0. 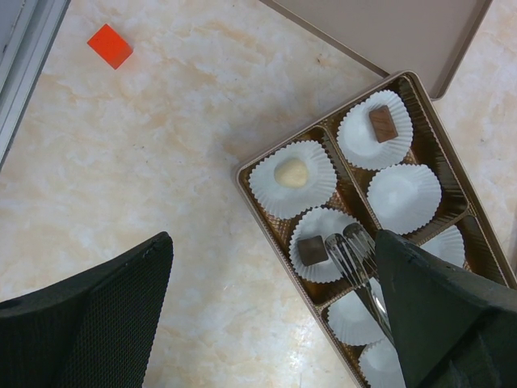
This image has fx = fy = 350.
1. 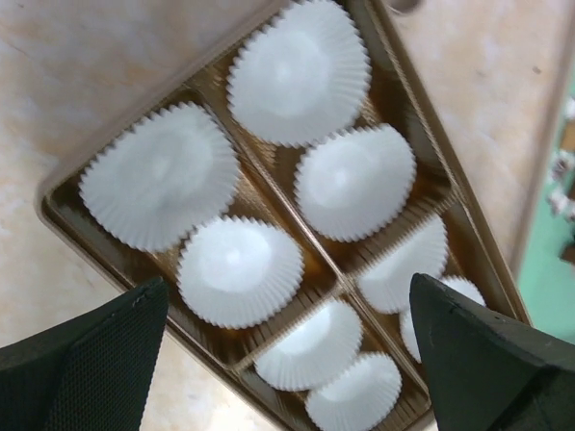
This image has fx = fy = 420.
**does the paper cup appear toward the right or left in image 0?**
Right

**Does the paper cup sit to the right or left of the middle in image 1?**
Left

